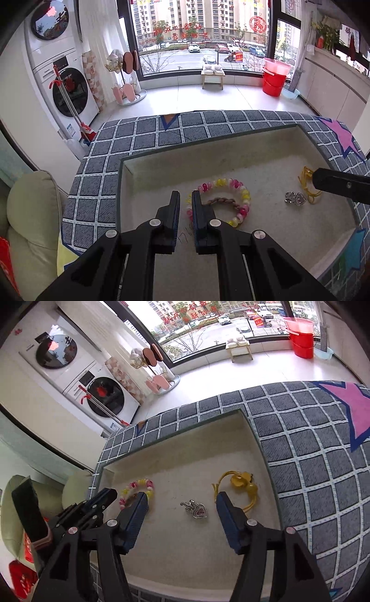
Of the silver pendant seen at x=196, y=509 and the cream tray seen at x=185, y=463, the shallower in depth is the silver pendant.
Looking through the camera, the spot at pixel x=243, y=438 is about 6.8 inches away.
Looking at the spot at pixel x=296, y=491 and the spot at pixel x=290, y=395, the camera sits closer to the spot at pixel x=296, y=491.
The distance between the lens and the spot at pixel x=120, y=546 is 2.4 inches.
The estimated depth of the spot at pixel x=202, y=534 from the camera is 5.8 inches.
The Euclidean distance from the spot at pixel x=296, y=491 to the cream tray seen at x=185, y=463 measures 6.1 inches.
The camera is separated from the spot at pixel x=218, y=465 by 7.0 inches.
